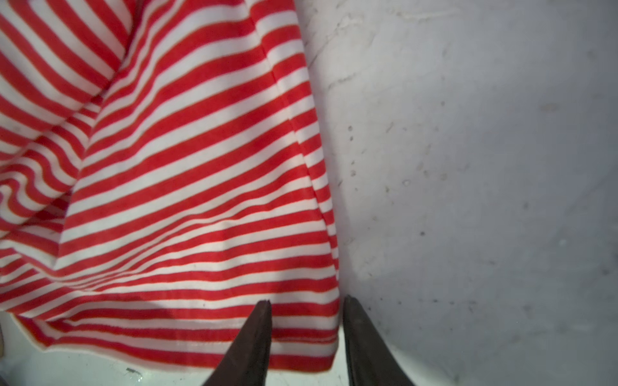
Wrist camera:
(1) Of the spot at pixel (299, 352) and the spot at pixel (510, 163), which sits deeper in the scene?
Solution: The spot at pixel (299, 352).
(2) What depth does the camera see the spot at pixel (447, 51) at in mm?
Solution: Approx. 73 millimeters.
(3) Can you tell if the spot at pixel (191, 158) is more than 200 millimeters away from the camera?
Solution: Nope.
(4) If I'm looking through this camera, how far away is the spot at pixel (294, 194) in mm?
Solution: Approx. 91 millimeters.
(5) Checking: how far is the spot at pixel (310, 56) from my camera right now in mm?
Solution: Approx. 90 millimeters.
